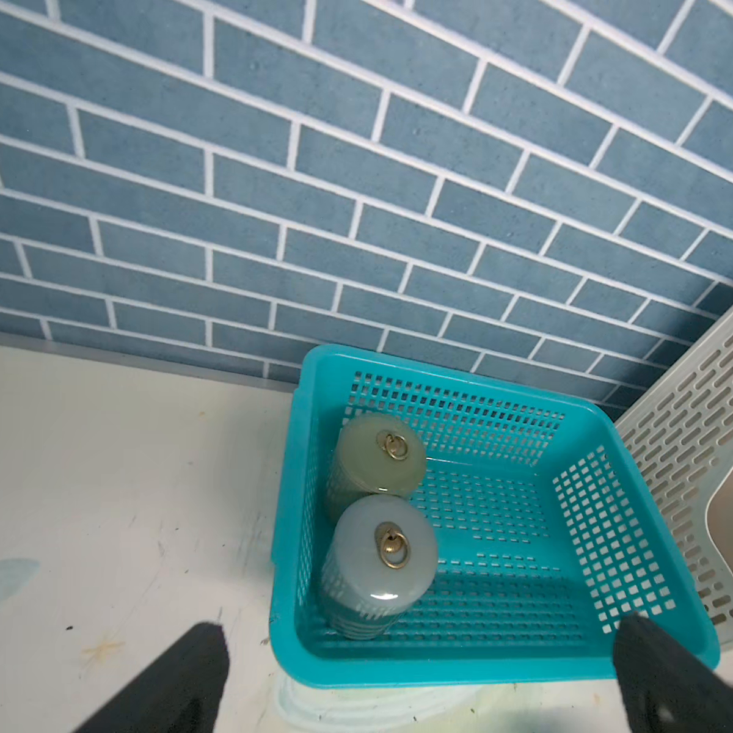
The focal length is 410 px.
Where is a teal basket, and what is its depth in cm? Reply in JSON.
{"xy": [417, 666], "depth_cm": 24.5}
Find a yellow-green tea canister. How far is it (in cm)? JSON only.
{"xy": [380, 457], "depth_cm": 34.6}
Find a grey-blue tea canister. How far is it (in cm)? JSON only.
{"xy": [380, 561], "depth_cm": 28.8}
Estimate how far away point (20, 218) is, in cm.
35.1
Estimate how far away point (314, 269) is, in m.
0.411
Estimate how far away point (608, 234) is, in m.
0.414
